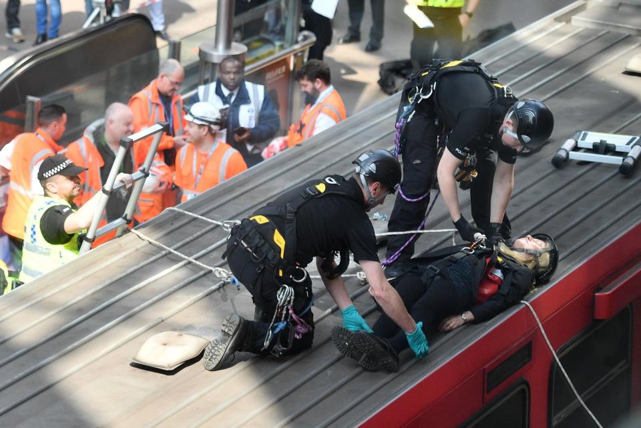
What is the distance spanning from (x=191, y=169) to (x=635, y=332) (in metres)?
4.13

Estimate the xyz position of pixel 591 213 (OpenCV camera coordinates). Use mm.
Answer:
(1803, -2, 12531)

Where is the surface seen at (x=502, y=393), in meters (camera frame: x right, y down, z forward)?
(0.96, 0.95, 9.92)

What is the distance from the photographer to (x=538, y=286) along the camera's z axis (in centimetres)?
1079

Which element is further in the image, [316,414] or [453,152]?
[453,152]

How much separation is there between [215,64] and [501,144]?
19.8 ft

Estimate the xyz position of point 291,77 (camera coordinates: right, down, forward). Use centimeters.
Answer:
(-29, -137, 1892)

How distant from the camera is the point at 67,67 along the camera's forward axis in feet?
55.2

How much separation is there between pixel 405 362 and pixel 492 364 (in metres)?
0.45

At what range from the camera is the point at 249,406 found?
9008mm

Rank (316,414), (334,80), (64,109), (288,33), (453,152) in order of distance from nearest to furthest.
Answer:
(316,414) → (453,152) → (64,109) → (288,33) → (334,80)

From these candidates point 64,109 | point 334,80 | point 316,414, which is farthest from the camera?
point 334,80

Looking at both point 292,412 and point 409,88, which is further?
point 409,88

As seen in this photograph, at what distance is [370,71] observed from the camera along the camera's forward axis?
24.3m

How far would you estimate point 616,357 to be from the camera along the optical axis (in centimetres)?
1149

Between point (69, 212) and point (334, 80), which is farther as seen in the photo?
point (334, 80)

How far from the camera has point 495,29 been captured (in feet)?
71.9

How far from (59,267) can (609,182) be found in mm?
4116

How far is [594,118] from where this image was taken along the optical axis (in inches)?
595

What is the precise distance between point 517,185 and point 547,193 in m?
0.36

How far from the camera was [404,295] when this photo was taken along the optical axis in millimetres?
10461

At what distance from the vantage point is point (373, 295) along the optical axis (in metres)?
9.23

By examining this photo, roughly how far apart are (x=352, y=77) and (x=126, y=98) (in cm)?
831
